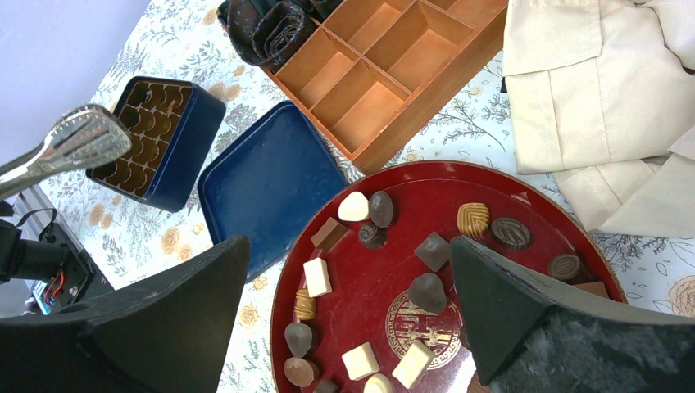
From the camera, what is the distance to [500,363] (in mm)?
100

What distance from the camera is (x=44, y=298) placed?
60.4 cm

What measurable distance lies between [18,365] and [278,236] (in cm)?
37.1

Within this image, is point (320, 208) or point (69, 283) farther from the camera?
point (69, 283)

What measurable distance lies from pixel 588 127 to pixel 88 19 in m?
0.916

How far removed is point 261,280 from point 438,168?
0.775 feet

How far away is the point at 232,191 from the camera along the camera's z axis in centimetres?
47.5

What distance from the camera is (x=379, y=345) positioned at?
326 millimetres

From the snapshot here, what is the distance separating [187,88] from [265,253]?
0.893ft

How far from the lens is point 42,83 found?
0.717m

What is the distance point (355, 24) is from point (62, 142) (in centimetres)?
33.8

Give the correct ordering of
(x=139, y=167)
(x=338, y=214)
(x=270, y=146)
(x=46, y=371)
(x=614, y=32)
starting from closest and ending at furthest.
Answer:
(x=46, y=371)
(x=614, y=32)
(x=338, y=214)
(x=270, y=146)
(x=139, y=167)

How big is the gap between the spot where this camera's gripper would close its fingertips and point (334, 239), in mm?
225

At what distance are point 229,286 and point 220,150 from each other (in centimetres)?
42.7

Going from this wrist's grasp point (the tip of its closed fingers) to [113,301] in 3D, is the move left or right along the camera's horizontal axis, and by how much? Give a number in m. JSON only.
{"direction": "left", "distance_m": 0.052}

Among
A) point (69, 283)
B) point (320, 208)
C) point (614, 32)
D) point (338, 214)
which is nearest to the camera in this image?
point (614, 32)

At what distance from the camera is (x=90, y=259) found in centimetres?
58.0

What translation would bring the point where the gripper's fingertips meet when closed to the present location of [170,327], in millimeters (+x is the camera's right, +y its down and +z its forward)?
(-43, 13, -64)

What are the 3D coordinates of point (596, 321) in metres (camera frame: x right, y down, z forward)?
(0.043, 0.021, 0.061)

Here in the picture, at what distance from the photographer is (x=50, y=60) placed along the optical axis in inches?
28.01

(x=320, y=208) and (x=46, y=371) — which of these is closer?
(x=46, y=371)

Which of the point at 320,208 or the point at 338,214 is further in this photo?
the point at 320,208

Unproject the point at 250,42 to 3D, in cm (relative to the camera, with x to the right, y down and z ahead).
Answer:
(-13.0, -20.5, 45.6)

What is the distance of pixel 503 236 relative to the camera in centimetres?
29.4

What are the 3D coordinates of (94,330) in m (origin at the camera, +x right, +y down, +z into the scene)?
(-0.044, 0.022, 0.060)

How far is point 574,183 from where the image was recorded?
0.948ft

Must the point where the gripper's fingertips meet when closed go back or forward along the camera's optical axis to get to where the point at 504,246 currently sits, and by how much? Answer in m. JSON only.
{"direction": "forward", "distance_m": 0.150}
